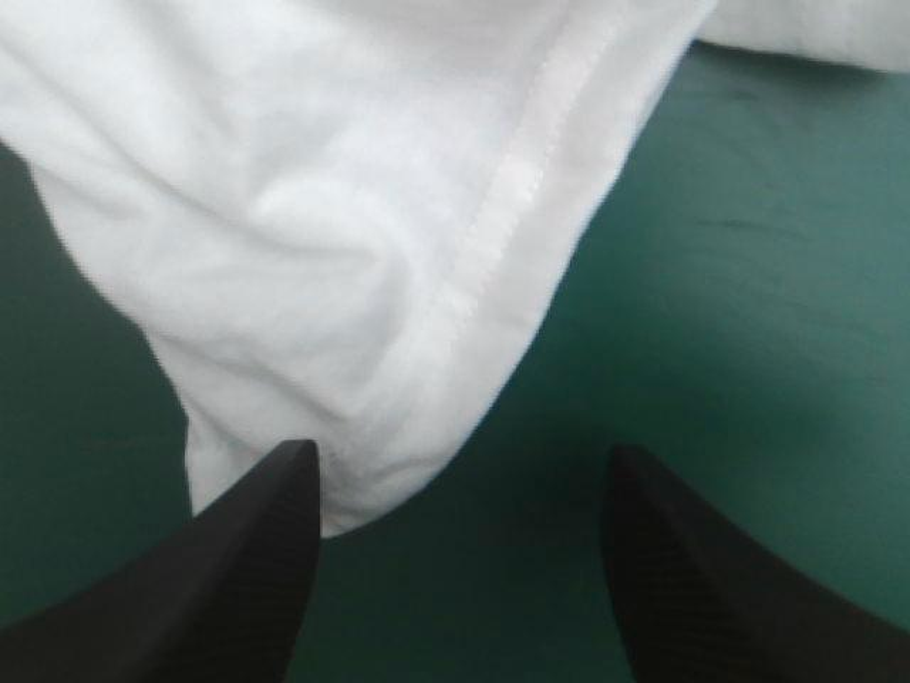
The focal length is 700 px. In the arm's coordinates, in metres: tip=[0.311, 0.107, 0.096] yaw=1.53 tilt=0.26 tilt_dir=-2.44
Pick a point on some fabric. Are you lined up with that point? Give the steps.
Fabric: at (333, 198)
Where the gripper would land: (471, 465)
Gap right in the image ≈ -0.024 m
Gap up in the image ≈ 0.050 m
Image right, in the arm's axes = (cos(yaw), sin(yaw)) = (cos(1.53), sin(1.53)) = (0.041, 0.999)
Image up, in the arm's axes = (-sin(yaw), cos(yaw)) = (-0.999, 0.041)
Move = gap right × image right + gap up × image up = -0.024 × (0.041, 0.999) + 0.050 × (-0.999, 0.041) = (-0.051, -0.022) m
Goal = tip + move = (0.311, 0.107) + (-0.051, -0.022) = (0.260, 0.085) m
Length of the move = √((-0.051)² + (-0.022)²) = 0.056 m
Lined up (within 0.02 m)? 0.056 ≥ 0.02, so no
